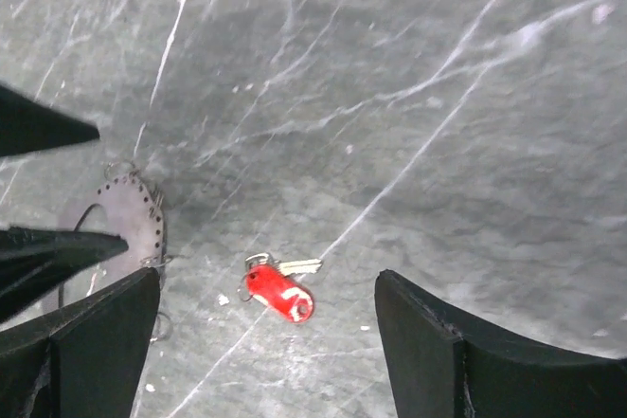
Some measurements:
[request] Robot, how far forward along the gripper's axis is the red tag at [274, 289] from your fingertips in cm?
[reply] About 5.7 cm, forward only.
